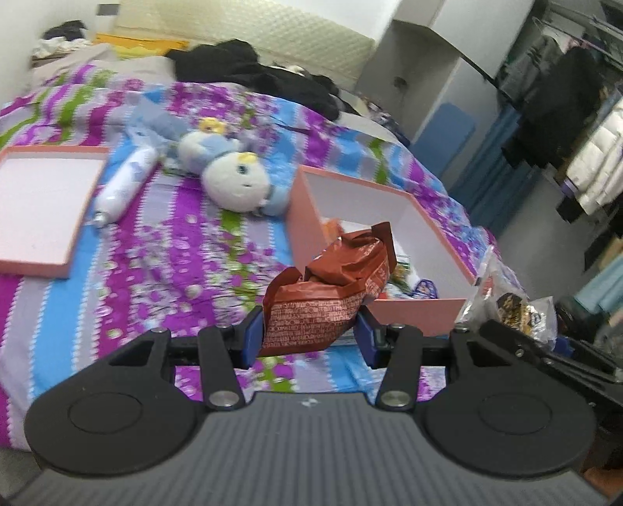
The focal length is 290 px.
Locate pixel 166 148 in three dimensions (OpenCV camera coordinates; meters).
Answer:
(-0.317, -0.209, 0.558)

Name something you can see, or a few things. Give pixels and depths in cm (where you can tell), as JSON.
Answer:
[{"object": "pink box lid", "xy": [43, 202]}, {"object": "crinkled red-brown foil snack packet", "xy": [331, 300], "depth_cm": 14.1}]

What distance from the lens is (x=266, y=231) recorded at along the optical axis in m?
0.566

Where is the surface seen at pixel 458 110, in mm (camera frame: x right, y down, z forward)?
(992, -902, 1638)

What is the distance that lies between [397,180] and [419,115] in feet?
4.344

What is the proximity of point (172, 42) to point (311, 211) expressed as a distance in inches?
66.62

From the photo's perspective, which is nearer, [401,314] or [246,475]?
[246,475]

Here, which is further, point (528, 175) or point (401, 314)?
point (528, 175)

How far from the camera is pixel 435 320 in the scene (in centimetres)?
45.2

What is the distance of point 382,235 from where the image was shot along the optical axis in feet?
0.569

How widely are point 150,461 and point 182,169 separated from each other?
0.639 metres

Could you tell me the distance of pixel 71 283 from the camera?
1.001 feet

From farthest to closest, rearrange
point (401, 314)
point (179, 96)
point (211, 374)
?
point (179, 96), point (401, 314), point (211, 374)

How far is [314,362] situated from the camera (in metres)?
0.379

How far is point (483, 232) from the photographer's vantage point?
900mm

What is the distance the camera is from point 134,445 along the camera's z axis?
1.51 inches

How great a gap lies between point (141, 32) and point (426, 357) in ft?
7.020

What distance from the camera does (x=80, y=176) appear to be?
17.64 inches
